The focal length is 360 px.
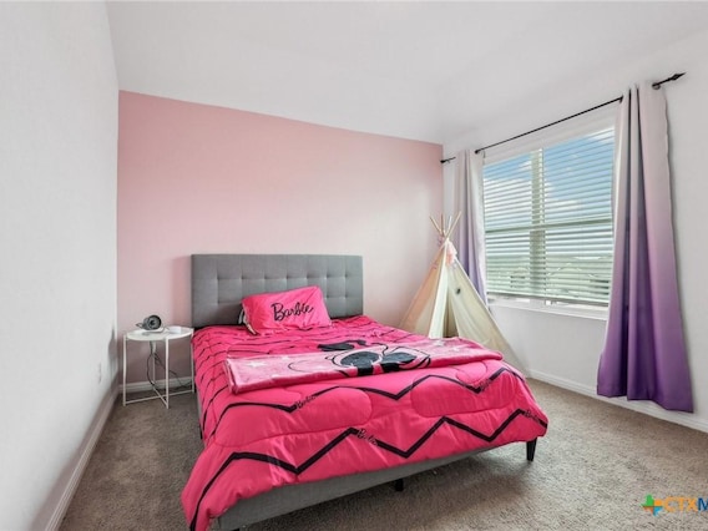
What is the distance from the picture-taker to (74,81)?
1659 mm

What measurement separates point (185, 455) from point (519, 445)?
1.85 meters

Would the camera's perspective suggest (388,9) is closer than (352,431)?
No

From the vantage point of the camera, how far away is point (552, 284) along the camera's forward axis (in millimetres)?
3229

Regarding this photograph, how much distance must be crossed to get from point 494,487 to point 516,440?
243 mm

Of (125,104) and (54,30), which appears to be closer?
(54,30)

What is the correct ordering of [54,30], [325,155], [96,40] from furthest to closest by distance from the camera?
[325,155] > [96,40] > [54,30]

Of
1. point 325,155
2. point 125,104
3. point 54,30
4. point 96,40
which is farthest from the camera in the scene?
point 325,155

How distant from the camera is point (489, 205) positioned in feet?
12.6

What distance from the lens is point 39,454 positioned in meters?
1.25

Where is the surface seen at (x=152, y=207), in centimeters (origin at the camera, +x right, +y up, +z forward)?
(-168, 48, 301)

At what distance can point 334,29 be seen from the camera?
8.59 ft

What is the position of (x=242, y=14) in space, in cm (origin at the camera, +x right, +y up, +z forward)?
(-76, 170, 246)

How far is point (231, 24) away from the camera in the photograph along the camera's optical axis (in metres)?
2.56

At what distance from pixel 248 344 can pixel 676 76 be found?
326 centimetres

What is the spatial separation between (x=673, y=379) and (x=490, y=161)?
93.5 inches

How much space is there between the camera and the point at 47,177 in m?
1.35

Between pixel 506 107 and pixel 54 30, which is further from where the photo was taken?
pixel 506 107

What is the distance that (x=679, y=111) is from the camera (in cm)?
240

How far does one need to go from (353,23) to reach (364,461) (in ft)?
8.88

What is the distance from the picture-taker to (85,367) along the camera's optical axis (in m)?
1.90

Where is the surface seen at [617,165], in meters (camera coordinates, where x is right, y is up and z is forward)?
(1.87, 0.71, 2.62)

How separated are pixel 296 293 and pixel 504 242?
2.14 metres
